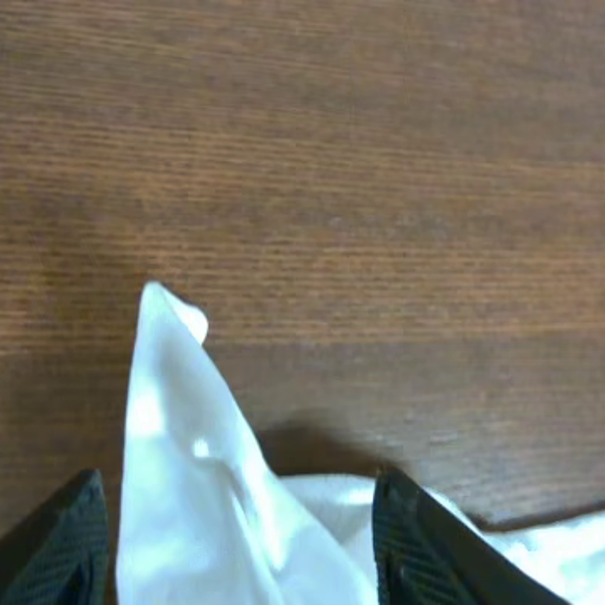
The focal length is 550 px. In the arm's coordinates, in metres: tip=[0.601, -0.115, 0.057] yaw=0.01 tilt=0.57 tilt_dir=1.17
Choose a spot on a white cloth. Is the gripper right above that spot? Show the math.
White cloth: pixel (239, 536)
Going straight down, the gripper lands at: (192, 440)
Offset right in the picture ≈ 0.013 m
Offset up in the picture ≈ -0.026 m
Picture right, in the arm's axes = (cos(yaw), sin(yaw)) = (cos(0.01), sin(0.01)) = (1.000, 0.010)
Picture up, in the arm's axes = (-sin(yaw), cos(yaw)) = (-0.010, 1.000)
Move = offset right × picture right + offset up × picture up = 0.013 × (1.000, 0.010) + (-0.026) × (-0.010, 1.000) = (0.013, -0.026) m
Target = tip + move = (0.601, -0.115) + (0.013, -0.026) = (0.614, -0.141) m
Length of the move = √(0.013² + (-0.026)²) = 0.029 m
Lined up (within 0.02 m)? 0.029 ≥ 0.02, so no
